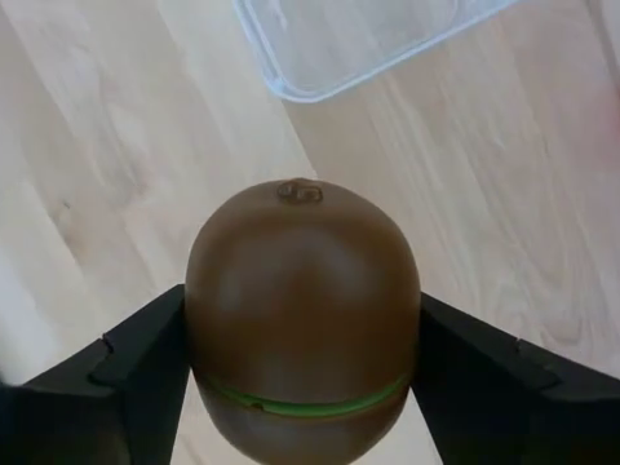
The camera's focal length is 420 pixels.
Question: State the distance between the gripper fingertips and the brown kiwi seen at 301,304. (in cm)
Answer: 3.4 cm

